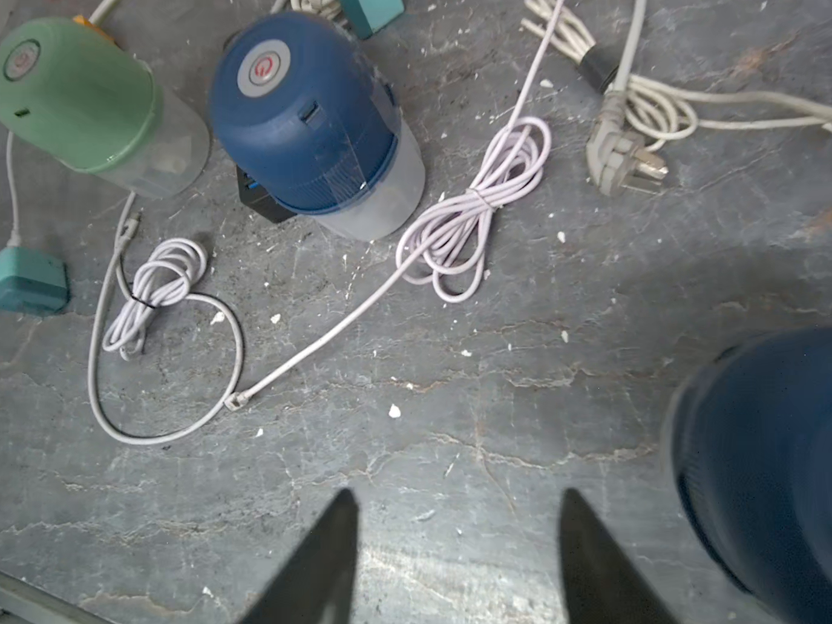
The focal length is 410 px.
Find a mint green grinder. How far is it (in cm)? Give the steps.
Location: (71, 98)
Edges: (62, 164), (135, 57)
Size in pixels = √((135 − 62)² + (164 − 57)²) = 130 px
True size ≈ 8.5 cm
Depth = focal length × true size ÷ size in pixels = 410 × 8.5 ÷ 130 = 26.8 cm
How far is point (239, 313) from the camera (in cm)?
29.8
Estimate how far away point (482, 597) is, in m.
0.21
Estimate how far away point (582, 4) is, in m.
0.28
